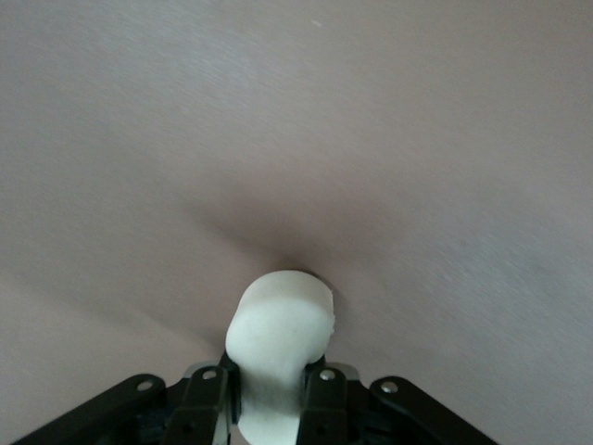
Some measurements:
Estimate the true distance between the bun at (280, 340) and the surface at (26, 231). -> 11.7 cm
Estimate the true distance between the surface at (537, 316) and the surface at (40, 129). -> 21.6 cm
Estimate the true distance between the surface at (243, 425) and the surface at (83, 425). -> 5.2 cm
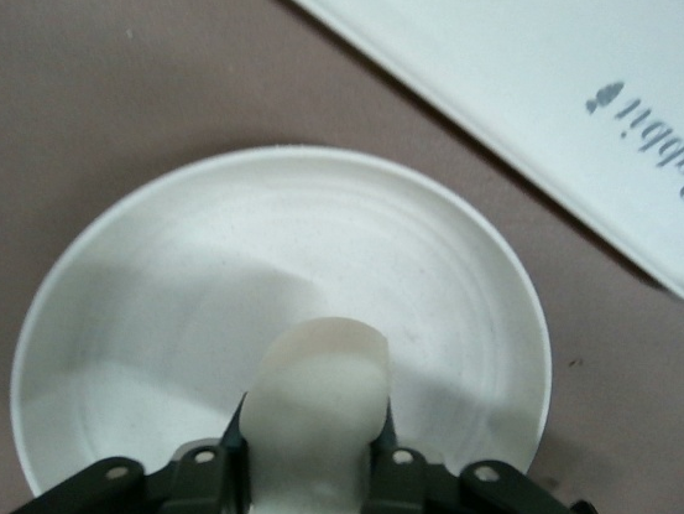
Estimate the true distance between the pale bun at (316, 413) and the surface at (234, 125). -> 10.2 cm
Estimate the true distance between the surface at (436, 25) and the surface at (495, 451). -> 17.4 cm
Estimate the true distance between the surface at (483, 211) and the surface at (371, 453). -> 10.6 cm
